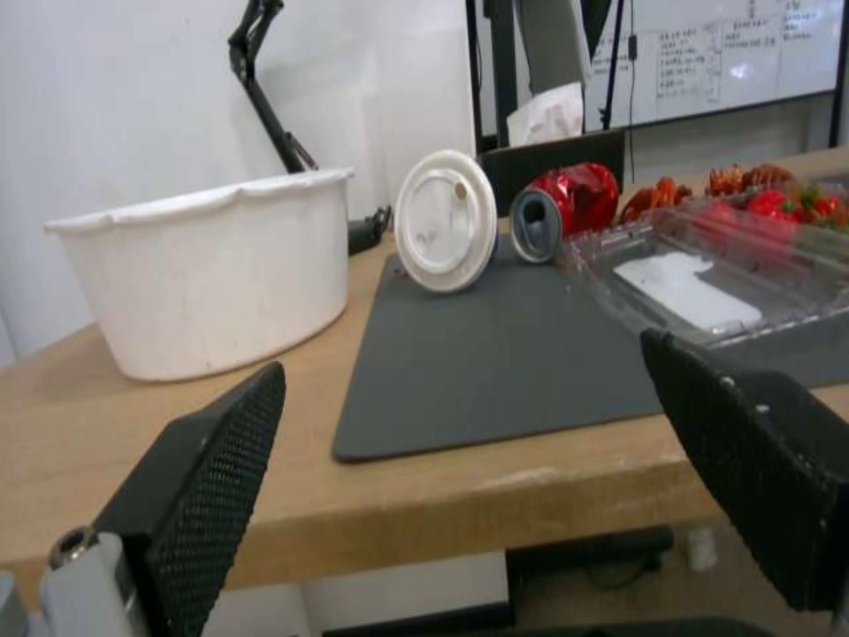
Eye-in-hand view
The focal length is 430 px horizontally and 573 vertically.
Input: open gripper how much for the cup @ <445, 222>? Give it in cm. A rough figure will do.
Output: 9
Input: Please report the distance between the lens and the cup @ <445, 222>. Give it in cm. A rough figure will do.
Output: 36
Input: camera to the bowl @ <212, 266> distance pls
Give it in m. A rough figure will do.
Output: 0.28
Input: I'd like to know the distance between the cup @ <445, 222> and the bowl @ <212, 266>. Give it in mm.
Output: 178
